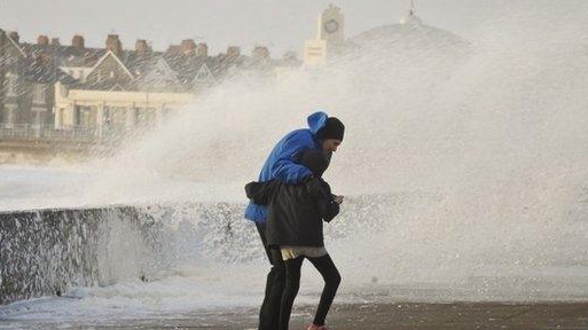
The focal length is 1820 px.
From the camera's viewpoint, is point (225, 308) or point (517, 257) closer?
point (225, 308)

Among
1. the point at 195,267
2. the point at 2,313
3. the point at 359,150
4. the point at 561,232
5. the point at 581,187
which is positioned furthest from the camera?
the point at 581,187

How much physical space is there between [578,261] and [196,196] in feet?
33.7

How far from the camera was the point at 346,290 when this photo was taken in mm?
17475

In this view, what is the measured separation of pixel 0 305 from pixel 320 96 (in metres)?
29.8

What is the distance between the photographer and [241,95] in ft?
145

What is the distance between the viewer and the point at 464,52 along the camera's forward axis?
46.4m

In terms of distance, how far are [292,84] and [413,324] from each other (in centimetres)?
3231

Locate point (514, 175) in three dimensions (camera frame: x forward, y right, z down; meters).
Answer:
(38.65, 4.66, 0.23)

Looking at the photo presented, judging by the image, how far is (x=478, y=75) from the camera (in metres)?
45.2

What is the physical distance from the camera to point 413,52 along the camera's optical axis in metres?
61.3

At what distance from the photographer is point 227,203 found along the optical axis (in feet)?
75.2

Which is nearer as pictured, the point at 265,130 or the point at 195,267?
the point at 195,267

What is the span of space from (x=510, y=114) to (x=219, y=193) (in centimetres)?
1154

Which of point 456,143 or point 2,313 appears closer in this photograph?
point 2,313

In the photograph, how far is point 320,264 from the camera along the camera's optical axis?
473 inches

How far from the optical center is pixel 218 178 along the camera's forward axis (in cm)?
3861

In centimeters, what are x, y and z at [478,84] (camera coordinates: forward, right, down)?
(4503, 455, -199)

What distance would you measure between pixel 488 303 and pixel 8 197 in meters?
65.0

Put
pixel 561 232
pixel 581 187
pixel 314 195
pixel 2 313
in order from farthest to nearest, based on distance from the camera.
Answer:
pixel 581 187
pixel 561 232
pixel 2 313
pixel 314 195

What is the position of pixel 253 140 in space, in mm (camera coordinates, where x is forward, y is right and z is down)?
(39524, -870, -535)

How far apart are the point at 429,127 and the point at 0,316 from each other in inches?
1106

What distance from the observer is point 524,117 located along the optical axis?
43.4 metres
